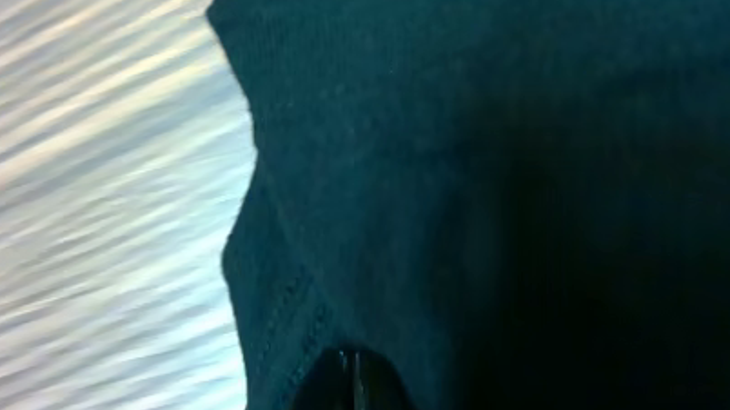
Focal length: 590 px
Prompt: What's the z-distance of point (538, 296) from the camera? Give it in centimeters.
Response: 11.1 centimeters

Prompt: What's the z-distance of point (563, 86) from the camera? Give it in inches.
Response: 4.4 inches

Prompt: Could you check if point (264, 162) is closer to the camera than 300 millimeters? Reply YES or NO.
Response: YES

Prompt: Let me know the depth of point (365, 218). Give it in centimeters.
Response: 11.5 centimeters

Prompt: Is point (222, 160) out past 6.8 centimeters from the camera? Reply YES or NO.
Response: YES

